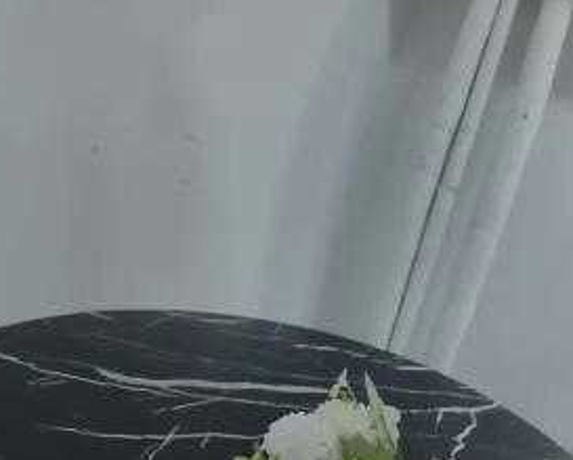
In the actual world, point (458,391) is how far from the flowers at (315,442) (centimeters)? It may not be in the frame, in which case answer N/A.
36.2 centimetres
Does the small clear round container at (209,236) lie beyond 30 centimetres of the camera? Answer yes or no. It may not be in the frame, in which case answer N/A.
N/A
How far is point (565,103) from me, looking through this camera (centimeters)?
72.4 centimetres
Please tell me the depth of point (286,158) as seen from the camera. I need it in centimeters.
78.7 centimetres
